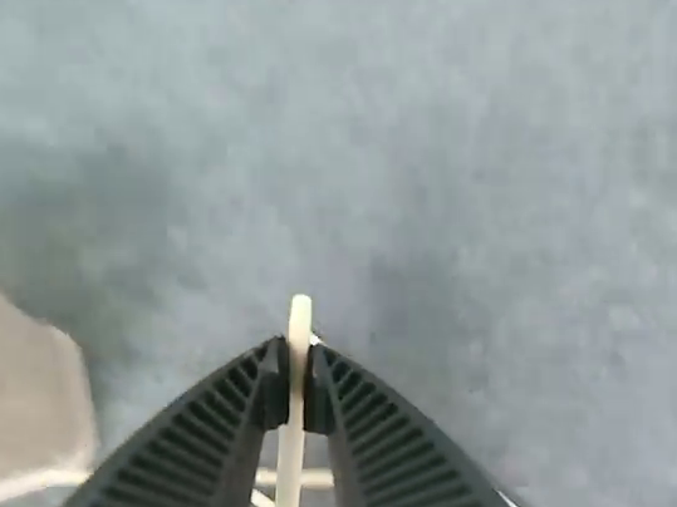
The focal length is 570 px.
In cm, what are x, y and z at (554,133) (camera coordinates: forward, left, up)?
(35.3, -13.1, 7.3)

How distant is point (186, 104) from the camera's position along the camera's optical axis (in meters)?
0.330

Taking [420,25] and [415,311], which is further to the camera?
[420,25]

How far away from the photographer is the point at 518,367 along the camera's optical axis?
302mm

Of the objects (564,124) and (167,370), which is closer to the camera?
(167,370)

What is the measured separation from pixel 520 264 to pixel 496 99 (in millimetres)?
106

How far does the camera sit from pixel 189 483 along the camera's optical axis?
85 millimetres

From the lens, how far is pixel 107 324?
0.283 m

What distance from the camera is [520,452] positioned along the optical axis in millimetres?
288

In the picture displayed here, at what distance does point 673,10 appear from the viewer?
39.8cm

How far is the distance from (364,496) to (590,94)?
0.348 m

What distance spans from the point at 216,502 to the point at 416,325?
0.227 metres

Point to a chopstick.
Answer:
(299, 323)

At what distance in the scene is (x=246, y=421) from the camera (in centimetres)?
10.1

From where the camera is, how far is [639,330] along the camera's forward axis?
31.7cm

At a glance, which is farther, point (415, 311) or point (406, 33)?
point (406, 33)

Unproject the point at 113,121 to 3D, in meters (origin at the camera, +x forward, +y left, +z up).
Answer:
(0.321, 0.127, 0.075)

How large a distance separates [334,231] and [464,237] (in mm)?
73
